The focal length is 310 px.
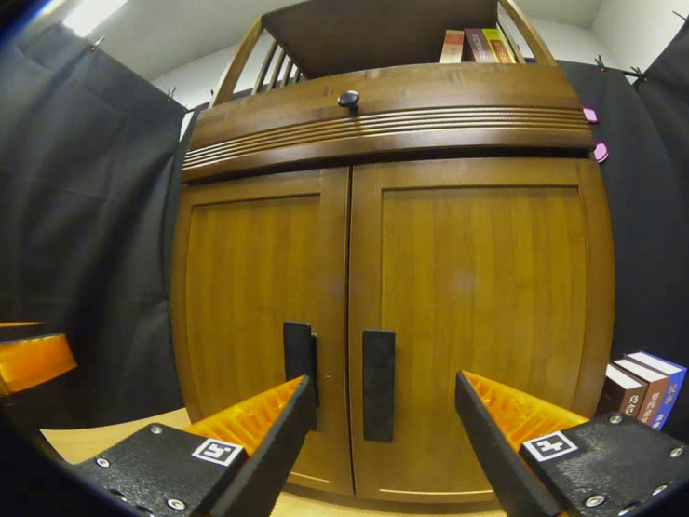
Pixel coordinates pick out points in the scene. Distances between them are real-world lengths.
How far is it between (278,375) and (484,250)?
11.41 inches

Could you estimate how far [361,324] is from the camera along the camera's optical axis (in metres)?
0.308

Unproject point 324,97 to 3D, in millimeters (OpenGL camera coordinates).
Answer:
(-33, 246, -348)

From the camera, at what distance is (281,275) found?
13.63 inches

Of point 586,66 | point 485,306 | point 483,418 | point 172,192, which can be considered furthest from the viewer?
point 172,192

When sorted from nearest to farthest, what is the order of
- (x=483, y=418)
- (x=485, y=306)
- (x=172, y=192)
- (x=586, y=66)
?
(x=483, y=418) → (x=485, y=306) → (x=586, y=66) → (x=172, y=192)

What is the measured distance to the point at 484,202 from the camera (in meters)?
0.273

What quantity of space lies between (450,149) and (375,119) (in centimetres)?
10.1

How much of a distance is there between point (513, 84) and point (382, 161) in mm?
210

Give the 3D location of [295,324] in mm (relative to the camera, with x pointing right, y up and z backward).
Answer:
(-51, -77, -296)

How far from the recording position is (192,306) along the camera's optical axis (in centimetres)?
38.7

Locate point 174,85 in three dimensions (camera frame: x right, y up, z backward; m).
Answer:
(-1.550, 1.646, -1.844)

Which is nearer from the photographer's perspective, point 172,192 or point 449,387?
point 449,387

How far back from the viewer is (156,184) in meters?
1.039

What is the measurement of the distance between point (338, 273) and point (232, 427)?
0.779 feet

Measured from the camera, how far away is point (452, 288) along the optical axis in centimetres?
27.9

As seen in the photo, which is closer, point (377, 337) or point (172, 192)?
point (377, 337)

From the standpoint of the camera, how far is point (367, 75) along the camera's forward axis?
333 millimetres

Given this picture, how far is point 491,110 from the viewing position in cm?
27.1

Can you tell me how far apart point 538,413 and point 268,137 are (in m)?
0.422

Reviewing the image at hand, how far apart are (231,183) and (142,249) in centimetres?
85.9

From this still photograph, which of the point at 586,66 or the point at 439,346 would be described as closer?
the point at 439,346

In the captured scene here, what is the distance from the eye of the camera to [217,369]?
0.370 metres
